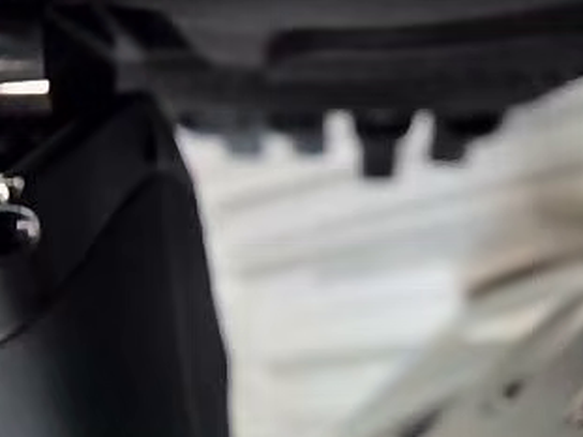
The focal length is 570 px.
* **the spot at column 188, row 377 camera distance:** 68 mm
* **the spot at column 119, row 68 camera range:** 64 mm
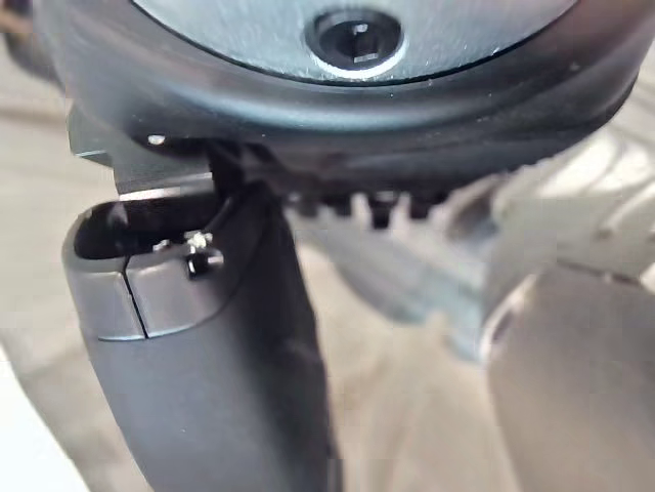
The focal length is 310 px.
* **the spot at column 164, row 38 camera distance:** 45 mm
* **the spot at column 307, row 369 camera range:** 72 mm
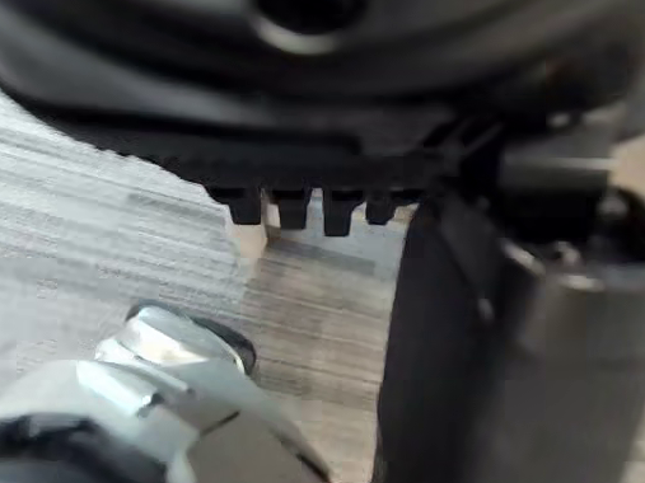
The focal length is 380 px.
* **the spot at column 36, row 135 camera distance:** 575 mm
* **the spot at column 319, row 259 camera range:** 600 mm
